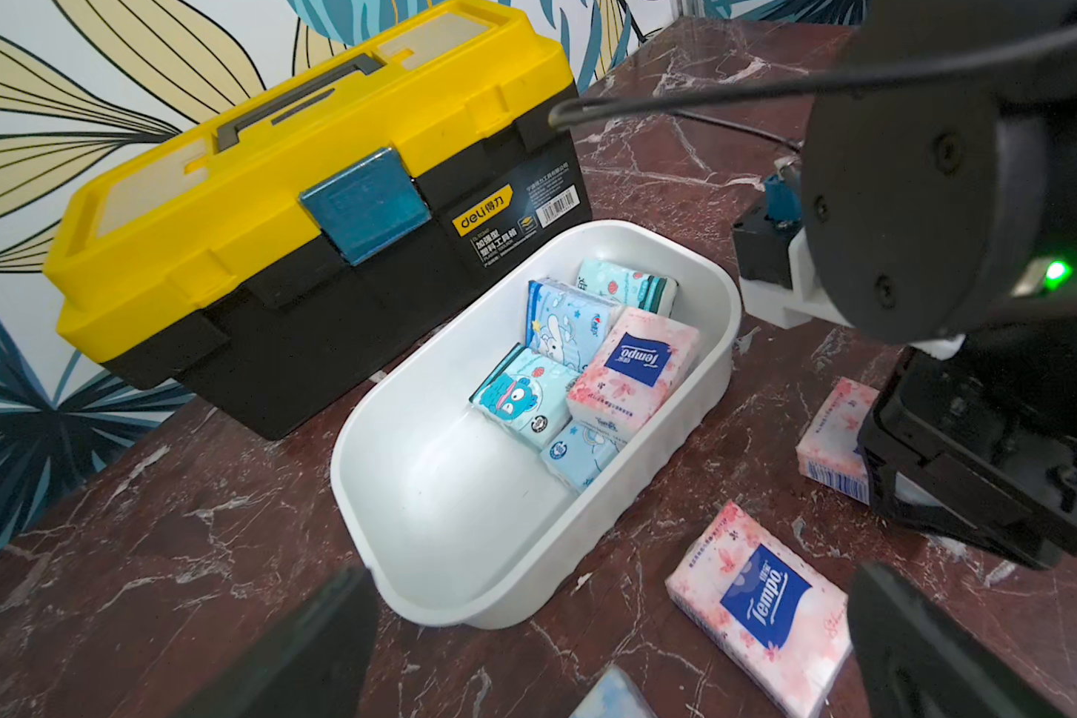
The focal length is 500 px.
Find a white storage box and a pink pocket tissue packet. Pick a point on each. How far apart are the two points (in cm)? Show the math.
White storage box: pixel (471, 531), depth ≈ 31.0 cm
Pink pocket tissue packet: pixel (767, 608), depth ≈ 22.3 cm
Gap in the image plane ≈ 15.7 cm
Depth gap = 31.0 - 22.3 = 8.7 cm
Distance = √(gap in the image plane² + depth gap²) = √(15.7² + 8.7²) = 17.9 cm
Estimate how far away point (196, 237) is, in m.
0.302
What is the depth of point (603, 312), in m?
0.327
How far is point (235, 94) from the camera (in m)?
0.451
